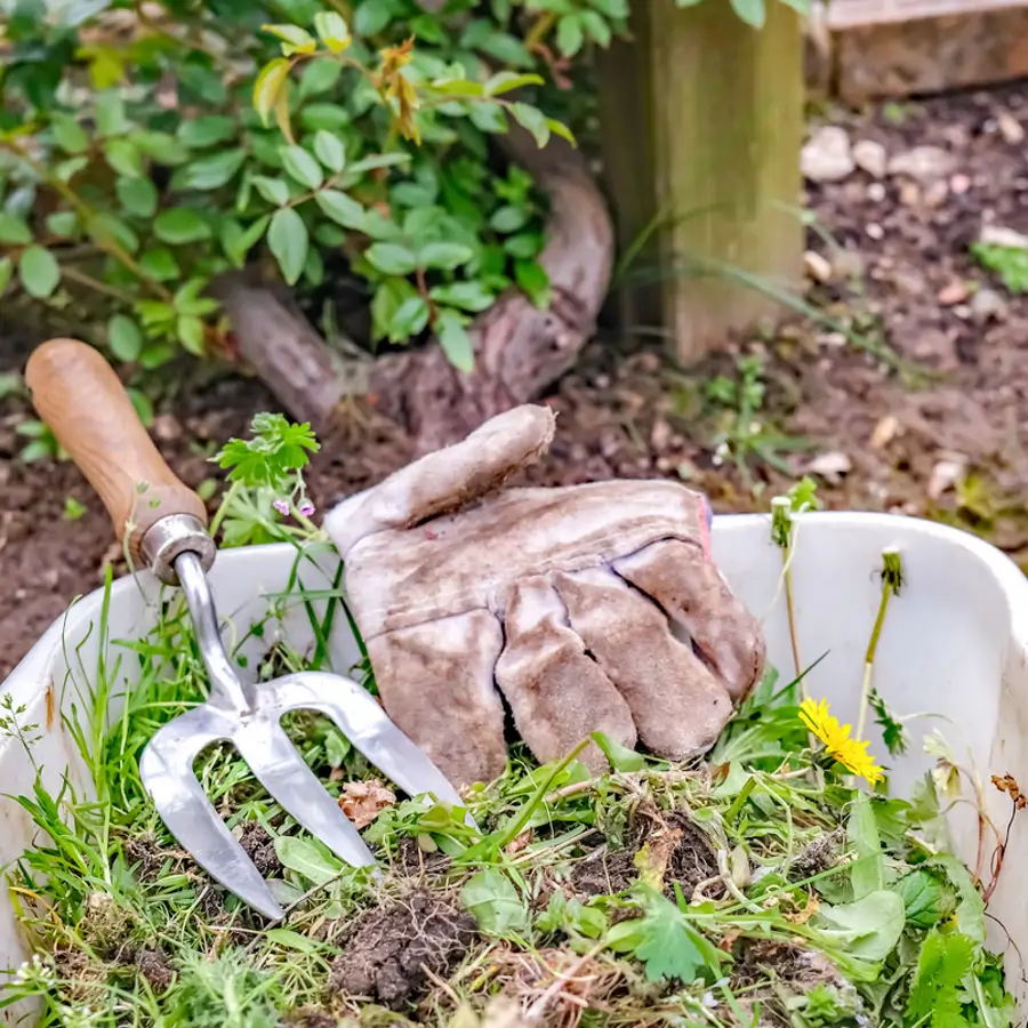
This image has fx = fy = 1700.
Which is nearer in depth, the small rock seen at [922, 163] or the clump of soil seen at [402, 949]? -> The clump of soil.
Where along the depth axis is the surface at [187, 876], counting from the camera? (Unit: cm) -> Around 56.9 centimeters.
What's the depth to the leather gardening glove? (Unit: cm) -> Around 61.7 centimeters.
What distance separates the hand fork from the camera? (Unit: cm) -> Around 62.2 centimeters.
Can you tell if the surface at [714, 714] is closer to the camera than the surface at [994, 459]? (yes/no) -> Yes.
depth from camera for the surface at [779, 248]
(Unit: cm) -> Around 94.4 centimeters.
